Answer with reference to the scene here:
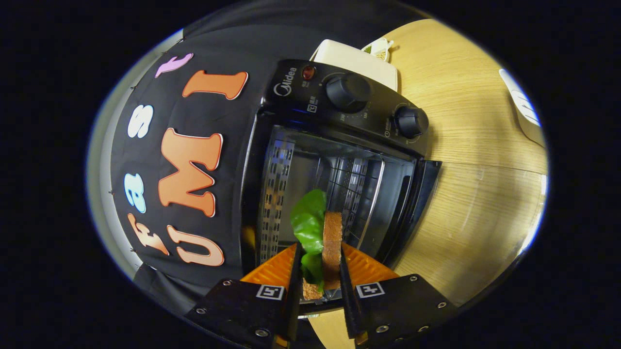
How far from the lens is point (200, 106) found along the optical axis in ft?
1.405

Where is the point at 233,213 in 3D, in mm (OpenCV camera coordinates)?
(-316, 146, 551)

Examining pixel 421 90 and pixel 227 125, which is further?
pixel 227 125

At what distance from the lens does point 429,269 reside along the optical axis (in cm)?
12.2

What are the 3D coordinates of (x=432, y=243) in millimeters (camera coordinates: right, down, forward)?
(138, 83, 134)

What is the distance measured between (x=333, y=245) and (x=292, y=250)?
3.7 cm

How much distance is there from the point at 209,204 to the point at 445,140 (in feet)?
2.300

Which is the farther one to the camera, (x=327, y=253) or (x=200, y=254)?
(x=200, y=254)

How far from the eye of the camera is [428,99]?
0.527 feet

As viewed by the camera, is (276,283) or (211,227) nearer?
(276,283)

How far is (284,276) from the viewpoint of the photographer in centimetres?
8.3

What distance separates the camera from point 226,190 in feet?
1.729

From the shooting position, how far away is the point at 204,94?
0.420 meters

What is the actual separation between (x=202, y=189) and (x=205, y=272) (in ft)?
1.900

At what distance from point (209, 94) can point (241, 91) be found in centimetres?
14.1

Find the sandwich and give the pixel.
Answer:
[326,237]

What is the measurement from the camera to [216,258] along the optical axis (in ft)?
1.876

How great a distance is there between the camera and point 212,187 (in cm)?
50.8
